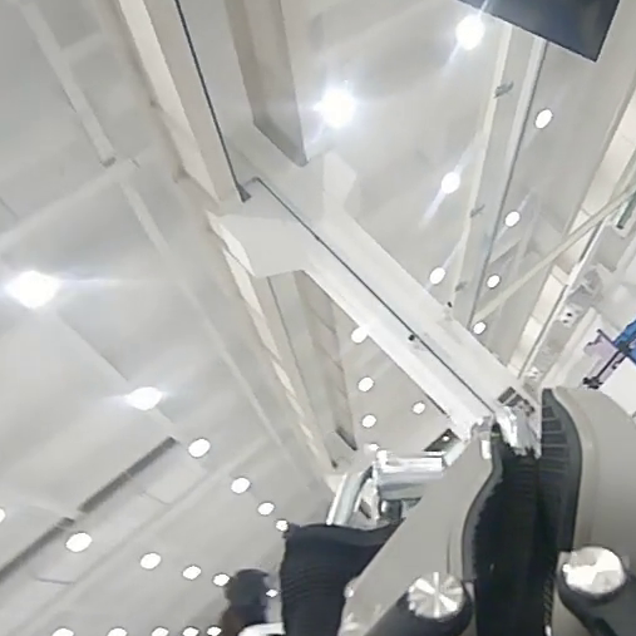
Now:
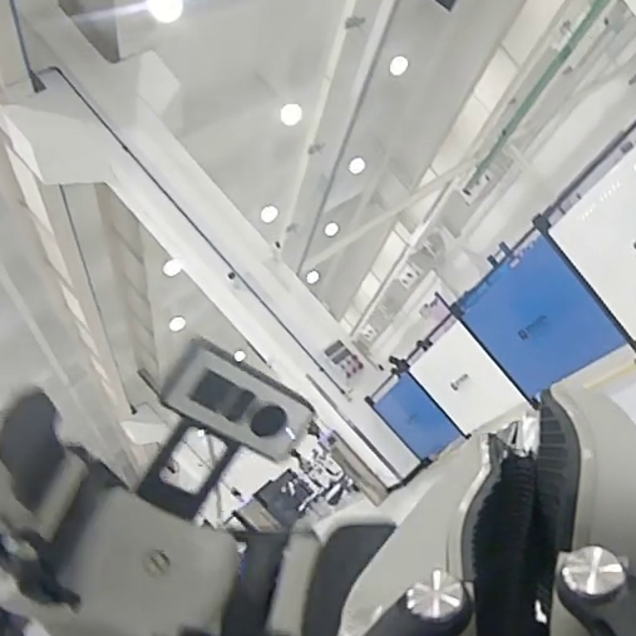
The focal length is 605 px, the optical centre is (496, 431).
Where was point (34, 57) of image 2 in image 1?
[239, 171]
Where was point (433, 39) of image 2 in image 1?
[575, 87]
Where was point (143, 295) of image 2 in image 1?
[337, 362]
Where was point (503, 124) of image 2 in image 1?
out of view
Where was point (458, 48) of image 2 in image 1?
[600, 89]
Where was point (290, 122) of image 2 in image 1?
[450, 189]
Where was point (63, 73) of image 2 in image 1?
[263, 181]
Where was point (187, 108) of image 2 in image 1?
[364, 193]
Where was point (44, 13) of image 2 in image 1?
[243, 133]
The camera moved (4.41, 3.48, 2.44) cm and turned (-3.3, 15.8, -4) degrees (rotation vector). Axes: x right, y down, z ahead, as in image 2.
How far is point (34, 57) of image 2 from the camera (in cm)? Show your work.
Same point in image 1: (239, 171)
Lens distortion: too large to triangulate
Depth by eye ≈ 317.4 cm
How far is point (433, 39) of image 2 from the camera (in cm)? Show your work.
Same point in image 1: (575, 87)
Lens distortion: too large to triangulate
Depth by eye ≈ 467.3 cm
